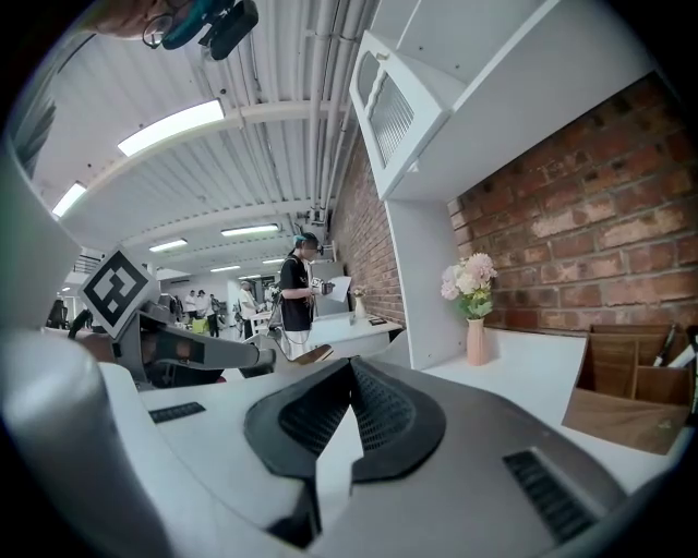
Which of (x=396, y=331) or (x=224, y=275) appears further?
(x=224, y=275)

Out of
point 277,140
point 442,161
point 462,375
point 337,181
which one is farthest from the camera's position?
point 337,181

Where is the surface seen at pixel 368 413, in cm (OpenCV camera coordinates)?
(1.0, 8.0, 8.1)

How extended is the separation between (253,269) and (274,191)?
6.563 ft

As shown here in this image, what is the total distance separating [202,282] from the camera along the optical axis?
3.414 meters

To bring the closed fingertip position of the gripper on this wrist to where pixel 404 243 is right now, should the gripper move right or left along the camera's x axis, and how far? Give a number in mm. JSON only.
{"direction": "right", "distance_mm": 156}

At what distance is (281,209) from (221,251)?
1.968 metres

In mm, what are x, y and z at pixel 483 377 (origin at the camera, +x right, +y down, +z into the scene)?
(321, 241, 299)

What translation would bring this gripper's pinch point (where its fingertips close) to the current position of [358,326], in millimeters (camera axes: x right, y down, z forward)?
(61, 312, 1103)

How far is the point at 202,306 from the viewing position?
3309mm

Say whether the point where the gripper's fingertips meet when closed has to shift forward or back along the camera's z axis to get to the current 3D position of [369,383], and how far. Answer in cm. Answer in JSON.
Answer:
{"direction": "back", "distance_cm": 2.3}

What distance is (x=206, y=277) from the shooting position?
3469 millimetres

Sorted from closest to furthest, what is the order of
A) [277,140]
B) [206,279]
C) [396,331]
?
[396,331] → [277,140] → [206,279]

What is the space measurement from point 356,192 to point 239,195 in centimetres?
221.8

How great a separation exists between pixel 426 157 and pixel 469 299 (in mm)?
347

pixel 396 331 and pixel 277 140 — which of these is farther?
pixel 277 140

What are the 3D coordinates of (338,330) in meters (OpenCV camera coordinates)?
(-0.089, 0.378, 1.146)

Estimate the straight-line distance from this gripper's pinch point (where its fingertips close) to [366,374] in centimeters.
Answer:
2.6

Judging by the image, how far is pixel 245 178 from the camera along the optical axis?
205.7 centimetres

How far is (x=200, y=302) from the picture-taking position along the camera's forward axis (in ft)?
10.844

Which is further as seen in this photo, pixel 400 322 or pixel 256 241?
pixel 256 241

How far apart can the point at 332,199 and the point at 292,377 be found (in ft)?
10.354

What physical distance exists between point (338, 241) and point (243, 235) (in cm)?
231.0

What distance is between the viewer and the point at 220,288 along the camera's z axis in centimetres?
353.9

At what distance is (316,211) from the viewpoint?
2.984 metres

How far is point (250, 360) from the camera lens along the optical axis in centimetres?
15.1

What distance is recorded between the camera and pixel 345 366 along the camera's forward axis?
0.097m
